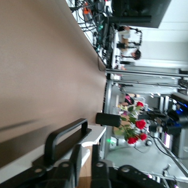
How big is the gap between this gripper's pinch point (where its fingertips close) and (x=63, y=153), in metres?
0.075

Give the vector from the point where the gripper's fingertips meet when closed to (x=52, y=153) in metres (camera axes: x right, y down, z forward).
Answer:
(-0.047, 0.014, 0.035)

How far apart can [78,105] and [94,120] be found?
463 mm

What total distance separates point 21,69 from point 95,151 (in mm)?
285

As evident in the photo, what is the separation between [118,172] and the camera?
0.110m

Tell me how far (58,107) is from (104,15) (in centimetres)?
59.7

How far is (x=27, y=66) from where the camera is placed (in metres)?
0.365

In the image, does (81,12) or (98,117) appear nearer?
(81,12)

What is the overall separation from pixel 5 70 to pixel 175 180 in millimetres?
2173

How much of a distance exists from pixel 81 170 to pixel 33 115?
20.3 centimetres

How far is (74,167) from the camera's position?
0.124 meters

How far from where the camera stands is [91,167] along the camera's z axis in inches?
4.52

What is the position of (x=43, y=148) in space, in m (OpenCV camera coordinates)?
(-0.075, 0.082, 0.226)

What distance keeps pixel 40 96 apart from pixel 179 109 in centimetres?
49.2

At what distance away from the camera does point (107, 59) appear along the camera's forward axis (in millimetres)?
1435

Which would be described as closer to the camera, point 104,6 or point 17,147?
point 17,147

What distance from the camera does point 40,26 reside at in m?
0.396

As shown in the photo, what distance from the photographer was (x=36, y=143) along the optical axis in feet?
1.437

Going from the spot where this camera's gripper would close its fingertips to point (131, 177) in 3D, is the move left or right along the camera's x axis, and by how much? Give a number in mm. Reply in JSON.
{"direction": "right", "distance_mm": 32}

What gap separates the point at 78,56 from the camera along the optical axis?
0.698 m

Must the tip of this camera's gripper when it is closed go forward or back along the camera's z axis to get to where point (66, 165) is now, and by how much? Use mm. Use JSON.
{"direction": "back", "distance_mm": 48}

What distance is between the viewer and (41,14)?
15.55 inches

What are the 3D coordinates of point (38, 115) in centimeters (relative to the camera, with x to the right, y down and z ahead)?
(-15.7, 6.1, 43.5)

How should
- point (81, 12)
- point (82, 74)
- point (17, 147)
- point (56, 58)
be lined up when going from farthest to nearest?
point (82, 74) → point (81, 12) → point (56, 58) → point (17, 147)

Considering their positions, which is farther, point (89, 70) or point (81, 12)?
point (89, 70)

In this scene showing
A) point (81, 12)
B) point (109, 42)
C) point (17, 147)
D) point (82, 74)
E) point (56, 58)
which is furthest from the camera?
point (109, 42)

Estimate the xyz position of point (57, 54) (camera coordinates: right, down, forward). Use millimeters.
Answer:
(-120, -131, 504)
